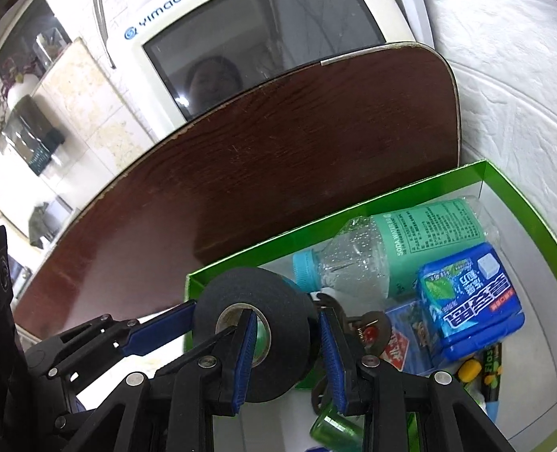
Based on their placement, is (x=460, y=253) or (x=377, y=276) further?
(x=377, y=276)

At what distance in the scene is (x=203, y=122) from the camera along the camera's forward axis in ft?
0.427

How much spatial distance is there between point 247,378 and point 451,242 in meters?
0.137

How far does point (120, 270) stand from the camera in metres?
0.205

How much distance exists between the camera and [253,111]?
129 mm

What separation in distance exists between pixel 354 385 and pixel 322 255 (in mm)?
109

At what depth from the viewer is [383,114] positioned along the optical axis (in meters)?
0.133

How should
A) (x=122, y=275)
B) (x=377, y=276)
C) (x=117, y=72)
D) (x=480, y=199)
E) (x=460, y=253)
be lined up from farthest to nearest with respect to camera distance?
(x=117, y=72) > (x=122, y=275) > (x=480, y=199) > (x=377, y=276) > (x=460, y=253)

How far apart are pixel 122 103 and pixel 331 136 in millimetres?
683

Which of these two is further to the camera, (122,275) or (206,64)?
(122,275)

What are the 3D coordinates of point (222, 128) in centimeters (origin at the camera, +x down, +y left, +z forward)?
(-5.8, 3.3, 13.4)

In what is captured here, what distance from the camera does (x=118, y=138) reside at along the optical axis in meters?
0.602

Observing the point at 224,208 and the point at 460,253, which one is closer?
the point at 460,253

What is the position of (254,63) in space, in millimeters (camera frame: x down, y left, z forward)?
(-116, 18, 147)

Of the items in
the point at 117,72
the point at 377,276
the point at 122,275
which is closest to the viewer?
the point at 377,276

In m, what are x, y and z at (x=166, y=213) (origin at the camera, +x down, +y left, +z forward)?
(-0.011, 0.083, 0.169)

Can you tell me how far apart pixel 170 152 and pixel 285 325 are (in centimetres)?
12.1

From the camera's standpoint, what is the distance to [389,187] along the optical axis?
0.172 m

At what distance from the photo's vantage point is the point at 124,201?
157 millimetres

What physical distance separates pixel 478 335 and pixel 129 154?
847 mm

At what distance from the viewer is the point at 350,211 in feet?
0.565

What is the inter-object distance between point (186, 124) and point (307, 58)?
95mm

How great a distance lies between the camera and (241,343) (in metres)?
0.086
